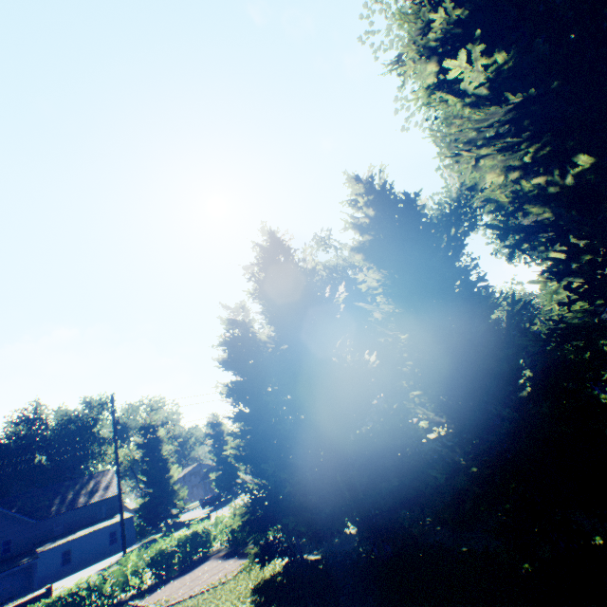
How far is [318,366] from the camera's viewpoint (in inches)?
441

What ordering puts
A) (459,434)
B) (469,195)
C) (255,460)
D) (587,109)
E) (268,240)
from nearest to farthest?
(587,109) → (459,434) → (255,460) → (268,240) → (469,195)

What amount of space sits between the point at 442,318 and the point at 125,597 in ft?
74.6

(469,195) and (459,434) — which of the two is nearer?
(459,434)

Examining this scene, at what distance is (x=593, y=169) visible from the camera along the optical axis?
5570mm

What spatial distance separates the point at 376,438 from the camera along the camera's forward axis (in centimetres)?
1054

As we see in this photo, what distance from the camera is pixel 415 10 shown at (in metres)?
9.27

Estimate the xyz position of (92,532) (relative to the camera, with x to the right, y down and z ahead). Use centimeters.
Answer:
(-2733, 2967, 3931)

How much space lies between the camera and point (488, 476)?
6984 millimetres

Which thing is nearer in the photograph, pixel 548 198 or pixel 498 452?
pixel 548 198

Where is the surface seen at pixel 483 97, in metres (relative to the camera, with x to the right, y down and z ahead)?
(4.57, -5.24, 7.71)

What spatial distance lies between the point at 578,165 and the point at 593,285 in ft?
8.32

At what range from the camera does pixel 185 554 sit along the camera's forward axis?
62.3ft

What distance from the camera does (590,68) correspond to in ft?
19.1

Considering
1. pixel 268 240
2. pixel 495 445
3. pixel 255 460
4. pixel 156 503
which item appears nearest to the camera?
pixel 495 445

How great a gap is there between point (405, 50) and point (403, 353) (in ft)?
29.3

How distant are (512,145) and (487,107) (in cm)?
162

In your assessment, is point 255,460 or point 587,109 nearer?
point 587,109

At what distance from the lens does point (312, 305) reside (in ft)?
42.3

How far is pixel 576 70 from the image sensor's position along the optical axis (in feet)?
19.7

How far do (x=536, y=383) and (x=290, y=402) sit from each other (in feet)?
24.7

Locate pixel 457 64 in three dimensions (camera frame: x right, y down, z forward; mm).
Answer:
(3795, -5896, 7473)

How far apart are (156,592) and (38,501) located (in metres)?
42.1
